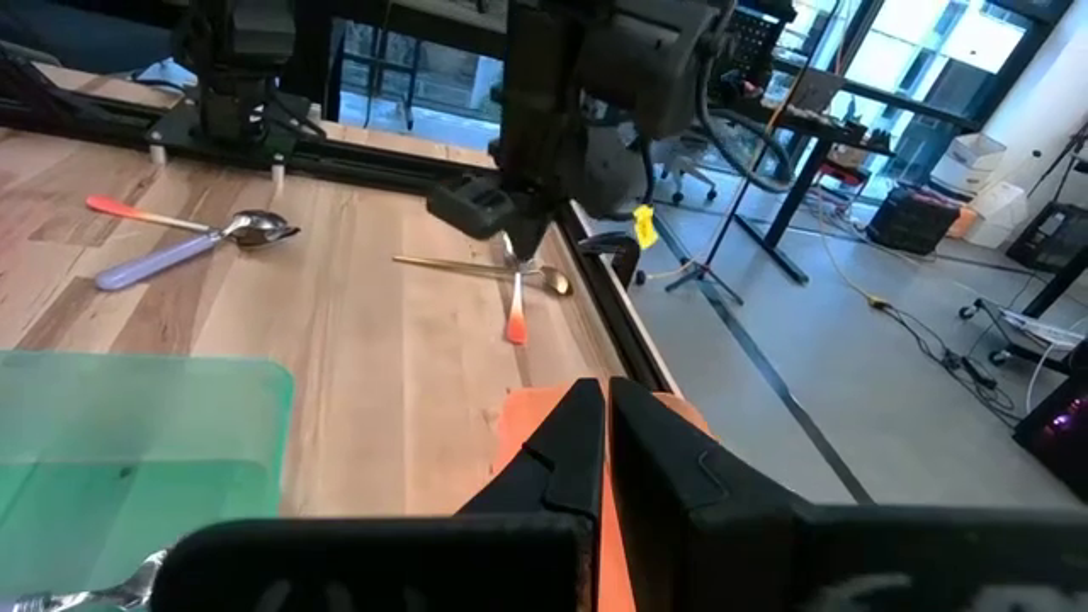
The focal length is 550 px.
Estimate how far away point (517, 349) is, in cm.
45.9
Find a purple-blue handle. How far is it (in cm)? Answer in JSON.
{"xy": [130, 272], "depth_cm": 39.5}
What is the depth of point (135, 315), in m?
0.370
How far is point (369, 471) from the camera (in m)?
0.326
